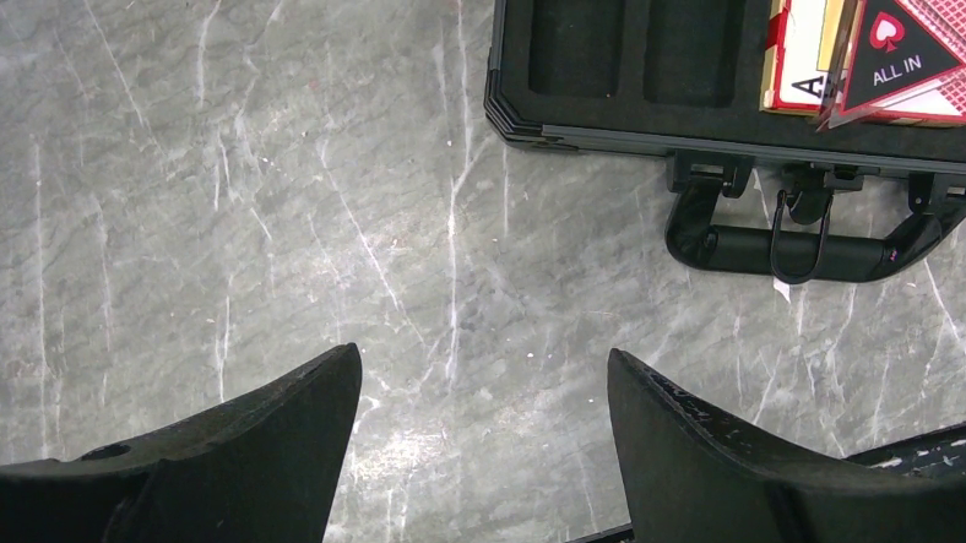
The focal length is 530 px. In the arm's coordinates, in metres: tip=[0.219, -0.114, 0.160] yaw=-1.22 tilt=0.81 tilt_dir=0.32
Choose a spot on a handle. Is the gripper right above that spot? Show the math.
Handle: pixel (716, 248)
Where the gripper would land: (486, 306)
Offset right in the image ≈ 0.119 m
Offset up in the image ≈ 0.034 m
Image right, in the arm's axes = (cos(yaw), sin(yaw)) = (cos(-1.22), sin(-1.22)) = (0.344, -0.939)
Image up, in the arm's axes = (-sin(yaw), cos(yaw)) = (0.939, 0.344)
Move = offset right * image right + offset up * image up = 0.119 * (0.344, -0.939) + 0.034 * (0.939, 0.344) = (0.073, -0.100) m
Goal = tip + move = (0.219, -0.114) + (0.073, -0.100) = (0.292, -0.214) m
Distance to move = sqrt(0.073^2 + (-0.100)^2) = 0.124 m
Lined up (within 0.02 m)? 0.124 >= 0.02, so no
